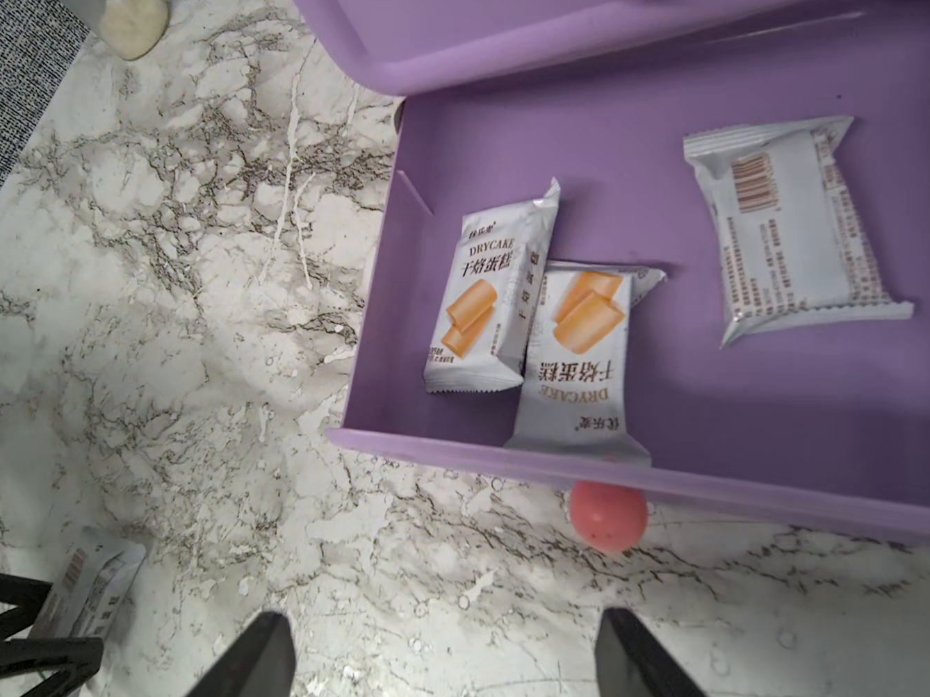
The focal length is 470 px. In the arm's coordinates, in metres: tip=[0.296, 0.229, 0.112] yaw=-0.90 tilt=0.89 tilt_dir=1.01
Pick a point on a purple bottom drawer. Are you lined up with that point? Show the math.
Purple bottom drawer: at (892, 430)
Where the gripper would land if lowered straight down: (542, 604)
Gap right in the picture ≈ 0.121 m
Gap up in the picture ≈ 0.054 m
Picture right, in the arm's axes = (cos(yaw), sin(yaw)) = (cos(-0.90), sin(-0.90)) = (0.622, -0.783)
Picture up, in the arm's axes = (-sin(yaw), cos(yaw)) = (0.783, 0.622)
Move = gap right * picture right + gap up * picture up = 0.121 * (0.622, -0.783) + 0.054 * (0.783, 0.622) = (0.118, -0.061) m
Target = tip + move = (0.296, 0.229) + (0.118, -0.061) = (0.414, 0.168) m
Length of the move = sqrt(0.118^2 + (-0.061)^2) = 0.133 m
Lined up (within 0.02 m)? 0.133 >= 0.02, so no
